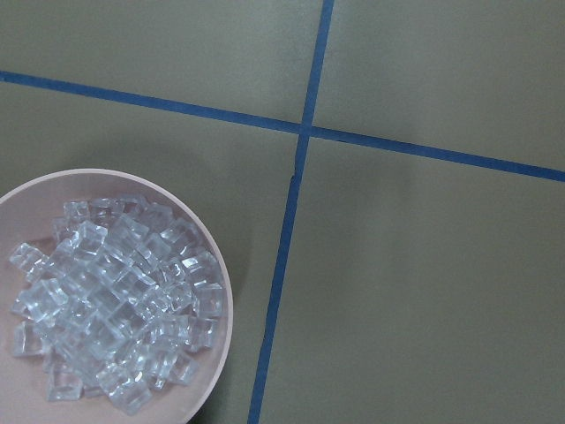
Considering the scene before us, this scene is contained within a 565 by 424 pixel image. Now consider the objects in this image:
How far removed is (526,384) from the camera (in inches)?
15.06

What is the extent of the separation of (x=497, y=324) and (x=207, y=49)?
38.1 cm

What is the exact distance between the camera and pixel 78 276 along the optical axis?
0.322m

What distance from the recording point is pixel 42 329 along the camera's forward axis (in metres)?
0.320

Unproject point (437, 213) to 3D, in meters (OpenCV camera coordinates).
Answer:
(0.146, 0.003, 0.389)

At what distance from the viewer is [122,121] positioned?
1.267 feet

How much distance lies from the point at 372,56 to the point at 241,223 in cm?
20.6

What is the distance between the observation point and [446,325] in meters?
0.384

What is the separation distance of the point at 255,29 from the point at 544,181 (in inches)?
12.38

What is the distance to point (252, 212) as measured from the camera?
385mm

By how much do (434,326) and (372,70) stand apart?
0.251 meters

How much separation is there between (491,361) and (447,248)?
4.46 inches

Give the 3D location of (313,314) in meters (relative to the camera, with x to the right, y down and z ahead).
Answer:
(0.028, 0.097, 0.381)

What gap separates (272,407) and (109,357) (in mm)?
153

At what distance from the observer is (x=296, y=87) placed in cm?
39.2

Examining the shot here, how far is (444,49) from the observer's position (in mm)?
397

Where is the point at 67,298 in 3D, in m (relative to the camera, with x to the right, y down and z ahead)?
(-0.169, 0.069, 0.320)

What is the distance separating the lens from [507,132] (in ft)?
1.293
